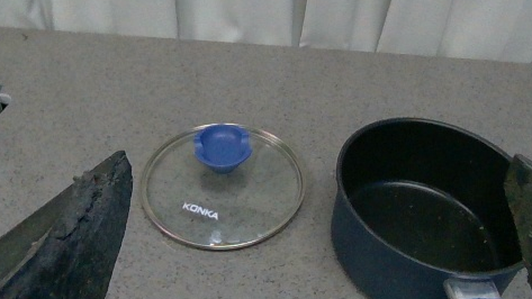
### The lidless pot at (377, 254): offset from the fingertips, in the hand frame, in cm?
Right: 6.7 cm; down: 20.9 cm; forward: 14.8 cm.

